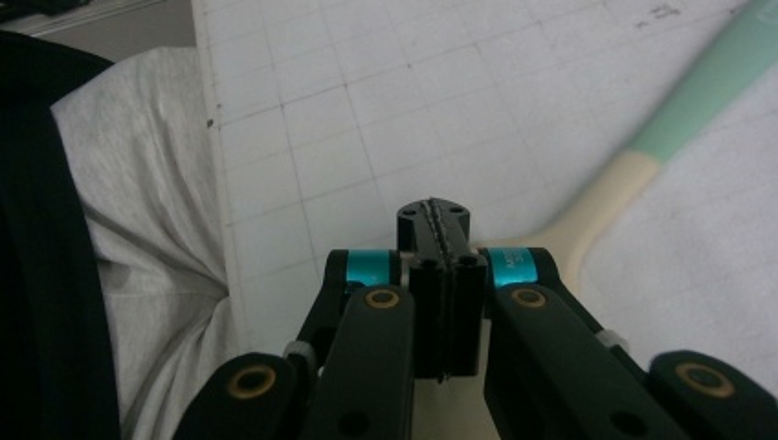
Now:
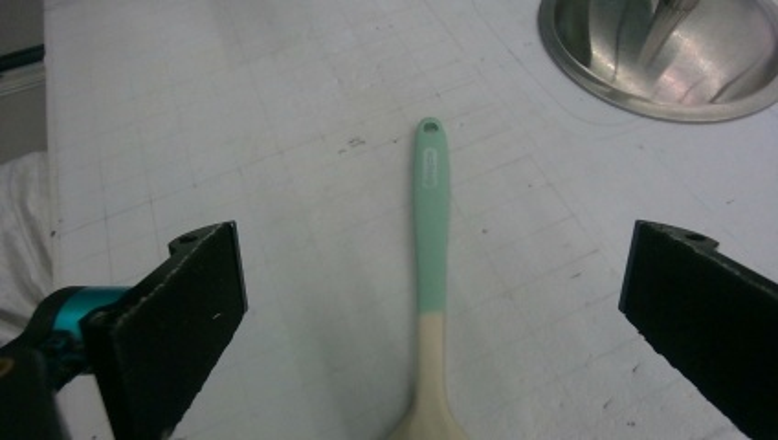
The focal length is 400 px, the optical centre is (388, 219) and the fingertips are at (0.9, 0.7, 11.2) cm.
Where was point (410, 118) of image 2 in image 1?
out of view
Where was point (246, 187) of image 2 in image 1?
[491, 71]
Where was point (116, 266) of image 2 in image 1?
[303, 171]
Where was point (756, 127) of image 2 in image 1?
out of view
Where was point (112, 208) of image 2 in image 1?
[290, 92]
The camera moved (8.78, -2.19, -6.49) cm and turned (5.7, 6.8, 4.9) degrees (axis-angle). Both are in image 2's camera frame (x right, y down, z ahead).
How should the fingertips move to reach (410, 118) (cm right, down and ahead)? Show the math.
Same point in image 1: out of view, so can't triangulate
Depth ≈ 22.1 cm
Right of the camera = (x - centre x) × depth / focal length = (410 - 388) × 22.1 / 400 = 1.2 cm
Down from the camera = (y - centre y) × depth / focal length = (118 - 219) × 22.1 / 400 = -5.6 cm
From the fingertips = (right, down, depth) - fingertips = (1.2, -5.6, 22.1) - (0.9, 0.7, 11.2) = (0.3, -6.3, 10.9) cm
Between the fingers? no
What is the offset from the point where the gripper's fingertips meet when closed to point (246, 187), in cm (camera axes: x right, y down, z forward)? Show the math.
Same point in image 1: (491, 71)
Lens distortion: small
Corrected for the turn = (491, 71) rotated by (-5.7, -6.8, -4.9) degrees = (429, 112)
Shift in x = 429 - 246 = 183 px
Pixels from centre = 429 - 388 = 41 px
Depth = (focal length × move right - pixels from centre × move ahead) / shift = (400 × 8.78 - 41 × (-6.49)) / 183 = (3512 - (-266.09)) / 183 = 3778.09 / 183 = 20.6 cm
Right of the camera = (x - centre x) × depth / focal length = (246 - 388) × 20.6 / 400 = -7.3 cm
Down from the camera = (y - centre y) × depth / focal length = (187 - 219) × 20.6 / 400 = -1.6 cm
From the fingertips = (right, down, depth) - fingertips = (-7.3, -1.6, 20.6) - (0.9, 0.7, 11.2) = (-8.2, -2.3, 9.4) cm
Between the fingers? no
